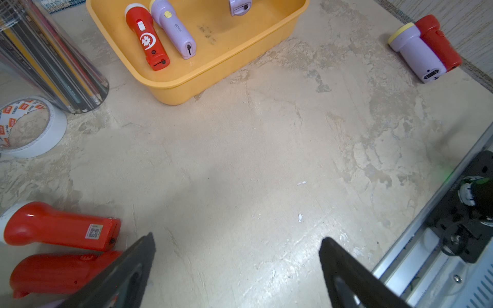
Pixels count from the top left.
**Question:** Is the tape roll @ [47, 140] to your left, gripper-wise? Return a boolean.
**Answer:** true

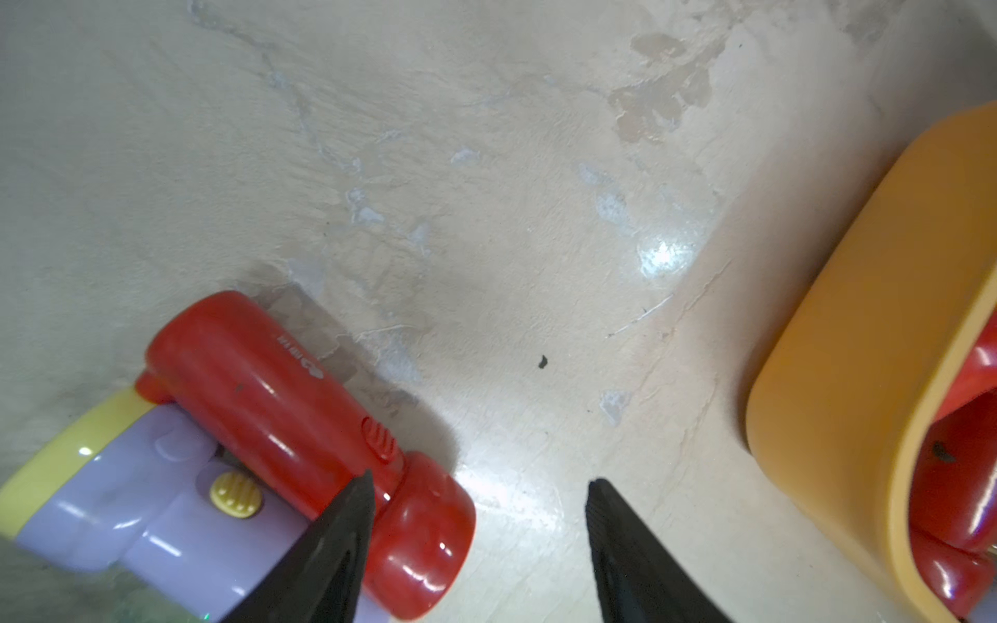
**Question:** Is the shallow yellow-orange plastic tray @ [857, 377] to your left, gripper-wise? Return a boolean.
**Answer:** false

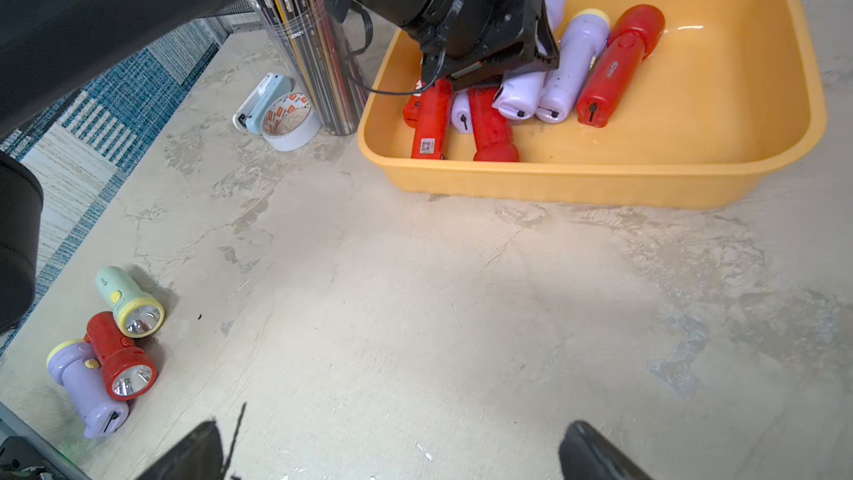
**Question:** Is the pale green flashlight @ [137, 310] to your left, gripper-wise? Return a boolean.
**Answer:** true

